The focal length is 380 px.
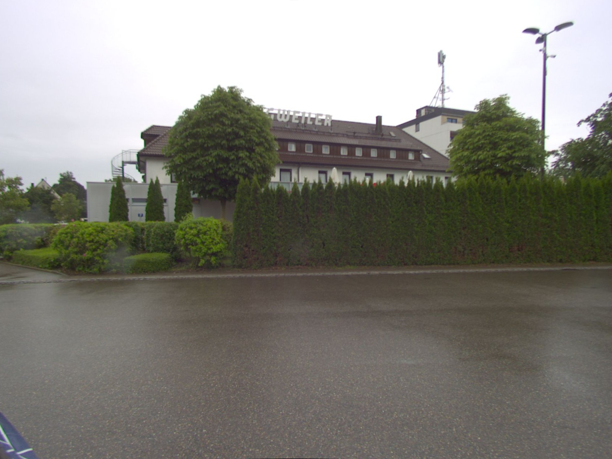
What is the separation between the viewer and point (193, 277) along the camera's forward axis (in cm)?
1145

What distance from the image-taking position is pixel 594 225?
13557 mm

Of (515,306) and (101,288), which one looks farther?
(515,306)

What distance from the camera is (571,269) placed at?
12.3m

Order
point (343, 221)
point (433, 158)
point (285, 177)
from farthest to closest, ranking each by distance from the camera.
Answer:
point (433, 158)
point (285, 177)
point (343, 221)

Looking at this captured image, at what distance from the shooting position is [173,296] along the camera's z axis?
45.2ft

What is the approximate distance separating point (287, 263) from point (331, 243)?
162cm

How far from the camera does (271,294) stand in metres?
12.6

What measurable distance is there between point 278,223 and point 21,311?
7.43 metres

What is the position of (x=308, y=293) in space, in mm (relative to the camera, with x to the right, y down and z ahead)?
(74, 2090, 12759)

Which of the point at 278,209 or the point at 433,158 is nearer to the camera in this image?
the point at 278,209

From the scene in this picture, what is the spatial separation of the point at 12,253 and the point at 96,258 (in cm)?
606

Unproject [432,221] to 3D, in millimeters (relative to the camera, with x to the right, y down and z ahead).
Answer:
(4305, -278, 13202)

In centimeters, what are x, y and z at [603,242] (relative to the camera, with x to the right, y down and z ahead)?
(1038, 43, 1362)

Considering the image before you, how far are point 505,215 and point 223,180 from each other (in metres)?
11.8

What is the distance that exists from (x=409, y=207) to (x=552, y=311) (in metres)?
5.96

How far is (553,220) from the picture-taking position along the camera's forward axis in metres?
13.4

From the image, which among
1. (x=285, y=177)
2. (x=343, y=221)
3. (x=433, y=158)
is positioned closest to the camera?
(x=343, y=221)

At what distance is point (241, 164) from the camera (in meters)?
15.9

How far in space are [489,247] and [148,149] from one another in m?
26.5

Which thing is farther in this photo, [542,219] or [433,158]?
[433,158]

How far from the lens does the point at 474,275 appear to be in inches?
522

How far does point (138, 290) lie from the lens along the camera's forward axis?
12.1 metres
